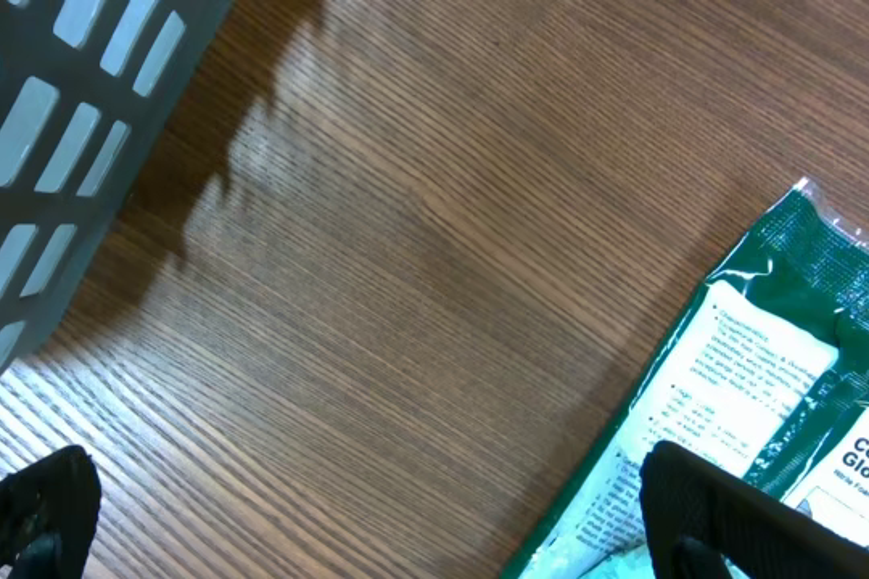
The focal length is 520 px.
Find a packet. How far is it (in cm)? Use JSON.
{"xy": [758, 386], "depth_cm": 19.5}
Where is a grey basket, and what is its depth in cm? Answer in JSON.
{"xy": [18, 90], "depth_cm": 12.4}
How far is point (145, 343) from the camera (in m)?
0.215
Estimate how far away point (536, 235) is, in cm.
20.7
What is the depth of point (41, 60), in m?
0.126
